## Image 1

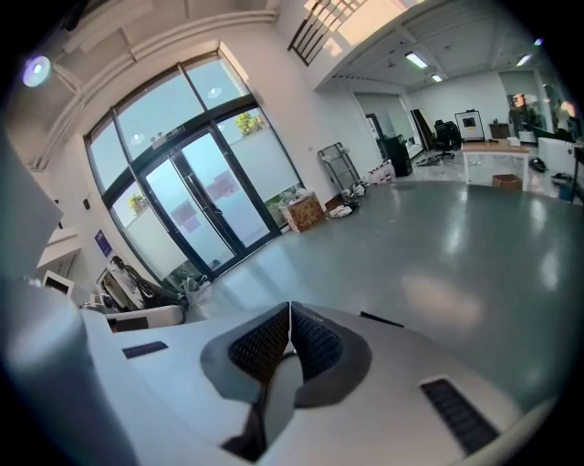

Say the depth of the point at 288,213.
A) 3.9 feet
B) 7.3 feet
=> B
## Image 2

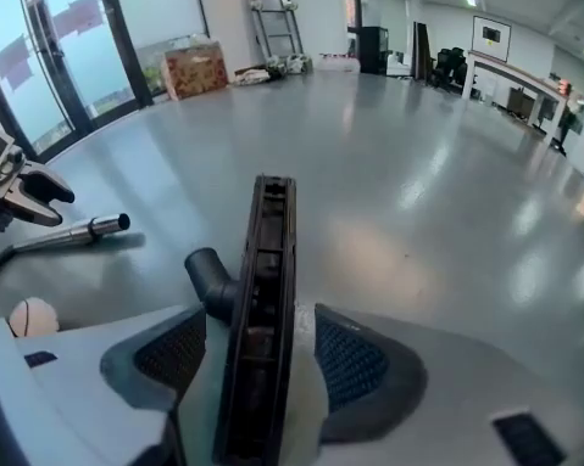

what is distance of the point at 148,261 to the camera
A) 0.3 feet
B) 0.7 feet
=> B
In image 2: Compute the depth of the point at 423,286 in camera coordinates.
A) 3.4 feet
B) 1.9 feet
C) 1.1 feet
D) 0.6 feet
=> D
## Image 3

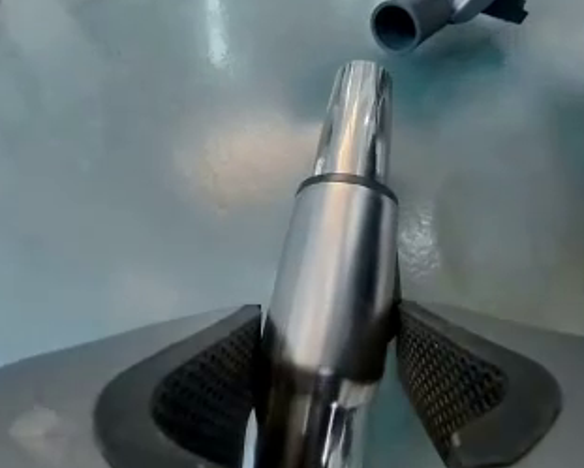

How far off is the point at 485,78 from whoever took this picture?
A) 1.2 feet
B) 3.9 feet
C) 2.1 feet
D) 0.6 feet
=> D
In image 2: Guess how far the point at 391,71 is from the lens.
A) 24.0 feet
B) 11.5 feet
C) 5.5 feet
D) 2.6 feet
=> B
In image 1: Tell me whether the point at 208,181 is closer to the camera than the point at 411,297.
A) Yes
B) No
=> B
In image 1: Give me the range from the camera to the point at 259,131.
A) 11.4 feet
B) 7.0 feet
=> B
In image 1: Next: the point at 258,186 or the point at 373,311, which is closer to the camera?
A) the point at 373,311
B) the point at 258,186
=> A
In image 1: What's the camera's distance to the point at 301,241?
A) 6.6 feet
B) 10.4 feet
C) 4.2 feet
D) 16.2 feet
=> A
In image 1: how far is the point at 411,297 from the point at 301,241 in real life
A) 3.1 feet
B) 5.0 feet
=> B
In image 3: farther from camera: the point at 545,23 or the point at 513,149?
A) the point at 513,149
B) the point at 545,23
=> B
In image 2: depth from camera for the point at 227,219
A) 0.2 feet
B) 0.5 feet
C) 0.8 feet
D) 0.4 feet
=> C
